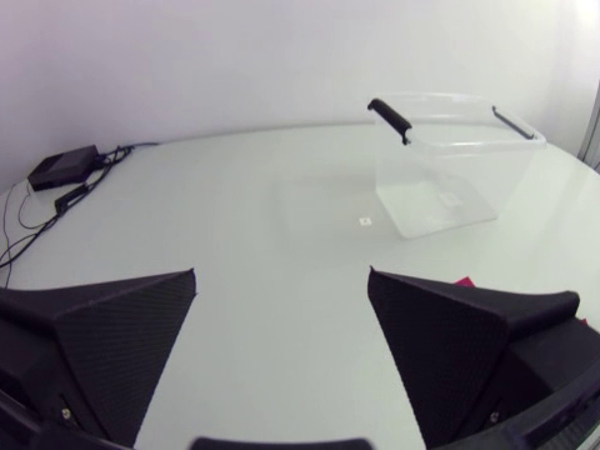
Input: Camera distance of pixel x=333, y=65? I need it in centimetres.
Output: That's 62.4 centimetres.
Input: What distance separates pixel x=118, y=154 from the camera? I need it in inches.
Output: It's about 26.6 inches away.
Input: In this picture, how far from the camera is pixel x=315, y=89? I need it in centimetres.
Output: It's 66.5 centimetres away.
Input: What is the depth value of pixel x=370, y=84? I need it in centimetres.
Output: 66.8 centimetres, roughly.
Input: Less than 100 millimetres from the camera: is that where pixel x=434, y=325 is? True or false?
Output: True
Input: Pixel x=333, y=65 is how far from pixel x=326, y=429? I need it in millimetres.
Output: About 722 millimetres.
